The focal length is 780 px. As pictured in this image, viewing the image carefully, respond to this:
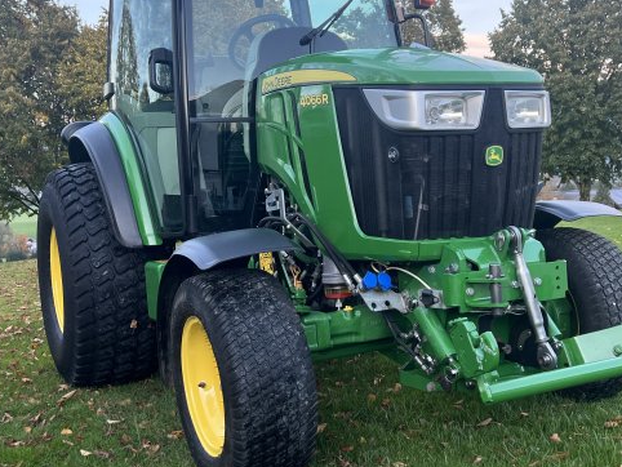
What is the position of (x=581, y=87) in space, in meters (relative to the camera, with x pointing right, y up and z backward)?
(7.79, 4.22, -21.90)

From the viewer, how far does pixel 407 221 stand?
3.27 m

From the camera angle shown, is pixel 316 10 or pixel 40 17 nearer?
pixel 316 10

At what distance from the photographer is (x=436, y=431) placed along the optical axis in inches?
149

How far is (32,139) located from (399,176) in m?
18.3

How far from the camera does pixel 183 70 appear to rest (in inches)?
153

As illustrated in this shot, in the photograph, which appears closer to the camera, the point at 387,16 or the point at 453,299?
the point at 453,299

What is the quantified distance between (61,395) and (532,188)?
3092 mm

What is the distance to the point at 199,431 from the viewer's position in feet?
11.6

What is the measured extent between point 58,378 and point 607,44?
811 inches

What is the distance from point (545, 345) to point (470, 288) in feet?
1.23

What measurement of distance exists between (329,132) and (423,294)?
31.1 inches

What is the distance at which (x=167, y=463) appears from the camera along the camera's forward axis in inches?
145

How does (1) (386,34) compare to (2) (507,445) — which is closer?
(2) (507,445)

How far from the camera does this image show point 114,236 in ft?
14.4

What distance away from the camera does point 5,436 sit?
425cm

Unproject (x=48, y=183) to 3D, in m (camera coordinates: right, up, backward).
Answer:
(-1.60, 0.31, -4.86)

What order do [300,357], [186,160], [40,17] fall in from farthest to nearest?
1. [40,17]
2. [186,160]
3. [300,357]

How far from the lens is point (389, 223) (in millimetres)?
3275

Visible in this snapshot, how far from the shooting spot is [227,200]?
4066 mm

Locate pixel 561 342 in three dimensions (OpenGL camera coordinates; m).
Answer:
(1.03, -0.45, -3.13)

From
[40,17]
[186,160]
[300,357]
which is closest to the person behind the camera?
[300,357]

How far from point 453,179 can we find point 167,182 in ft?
5.35
